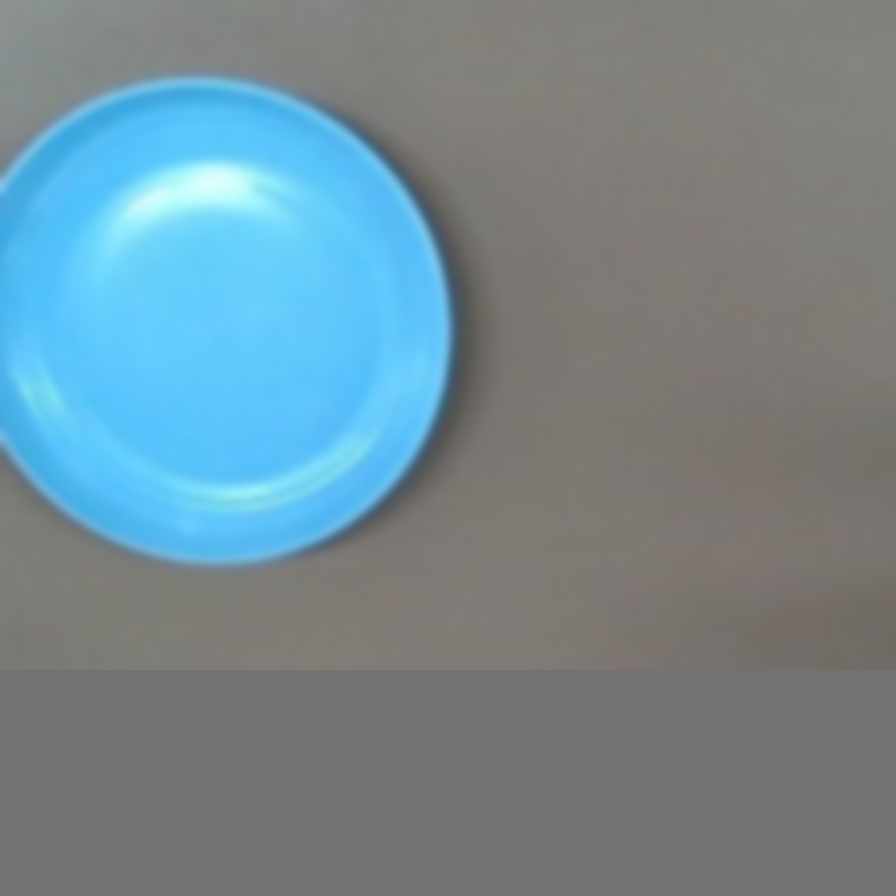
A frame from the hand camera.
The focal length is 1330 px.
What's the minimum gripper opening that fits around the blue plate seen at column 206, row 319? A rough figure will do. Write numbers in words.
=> Eight inches.
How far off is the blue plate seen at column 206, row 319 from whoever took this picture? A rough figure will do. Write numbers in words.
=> Twenty-two inches.
